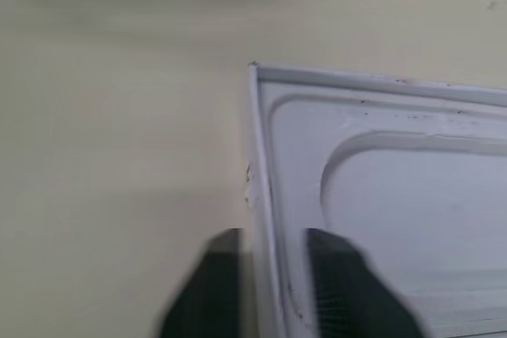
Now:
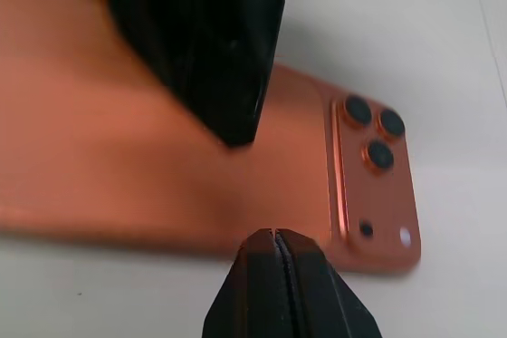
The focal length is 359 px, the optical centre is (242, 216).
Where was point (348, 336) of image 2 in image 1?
on the gripper
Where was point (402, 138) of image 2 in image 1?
out of view
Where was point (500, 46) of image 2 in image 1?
out of view
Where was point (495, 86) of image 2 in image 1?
out of view
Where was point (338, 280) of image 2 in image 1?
on the gripper
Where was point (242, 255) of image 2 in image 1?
on the gripper
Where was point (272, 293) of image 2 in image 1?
on the gripper
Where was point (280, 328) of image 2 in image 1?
on the gripper
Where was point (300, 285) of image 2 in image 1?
on the gripper
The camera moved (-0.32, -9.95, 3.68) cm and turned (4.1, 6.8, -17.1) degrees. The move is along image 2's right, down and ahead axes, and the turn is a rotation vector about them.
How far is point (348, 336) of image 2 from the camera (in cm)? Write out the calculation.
Match in image 1: it moves with the camera, so can't triangulate
Depth by eye ≈ 5.9 cm
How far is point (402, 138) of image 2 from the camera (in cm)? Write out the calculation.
Match in image 1: out of view, so can't triangulate
Depth by eye ≈ 16.4 cm
